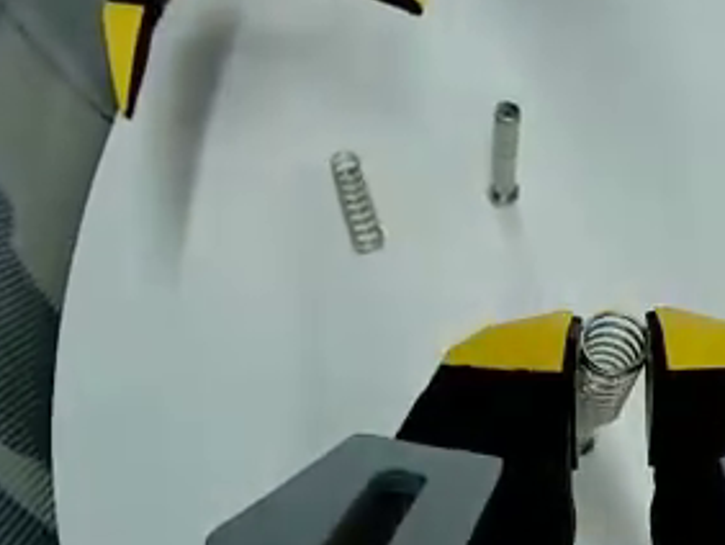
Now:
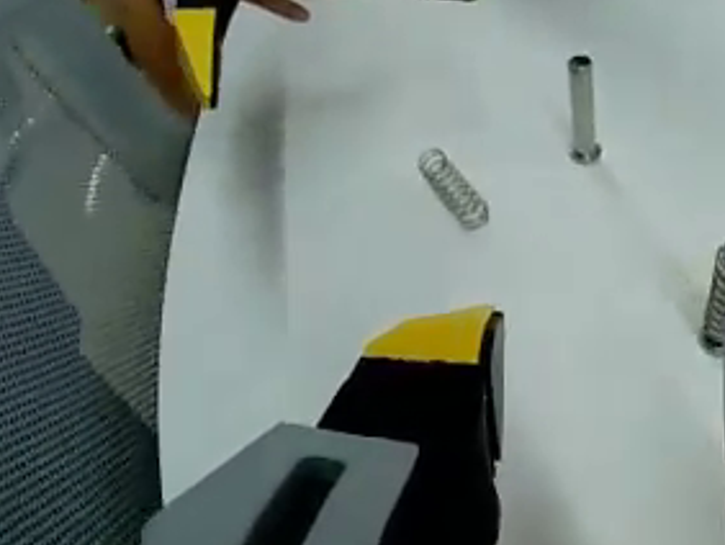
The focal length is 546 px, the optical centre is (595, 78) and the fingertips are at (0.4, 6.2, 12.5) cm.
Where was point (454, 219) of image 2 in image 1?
[349, 236]
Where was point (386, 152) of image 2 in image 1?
[309, 137]
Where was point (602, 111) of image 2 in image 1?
[527, 154]
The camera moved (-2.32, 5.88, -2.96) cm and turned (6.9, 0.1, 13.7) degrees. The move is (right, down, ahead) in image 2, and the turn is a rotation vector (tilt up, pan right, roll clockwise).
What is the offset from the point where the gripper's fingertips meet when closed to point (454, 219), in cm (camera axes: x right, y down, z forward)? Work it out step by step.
In image 1: (349, 236)
Lens distortion: too large to triangulate
Estimated depth ≈ 24.9 cm
Right of the camera ≈ -6.8 cm
Down from the camera ≈ 6.8 cm
Offset = (right, down, depth) - fingertips = (-6.8, 6.8, 24.9) - (0.4, 6.2, 12.5) = (-7.2, 0.6, 12.4) cm
Would closing now pinch that exact spot? no
